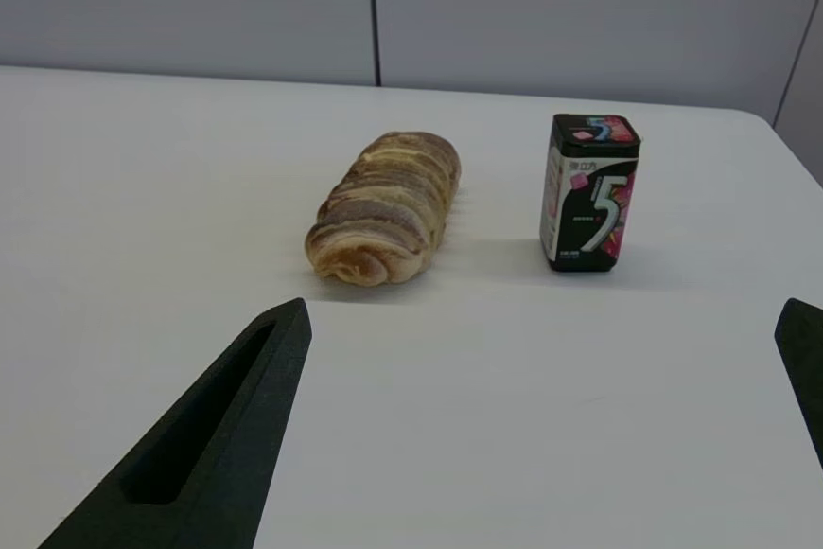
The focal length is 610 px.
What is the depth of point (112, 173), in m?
0.44
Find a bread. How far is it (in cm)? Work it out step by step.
Position in the image: (376, 233)
Edges: (337, 186), (442, 234)
Span in the image = sqrt((442 - 337)^2 + (234 - 186)^2) = 115 px
Actual span ≈ 6.4 cm
Distance from the camera = focal length * actual span / span in the image = 610 * 6.4 / 115 = 33.9 cm
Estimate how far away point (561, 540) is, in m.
0.22
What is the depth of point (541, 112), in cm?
57.1
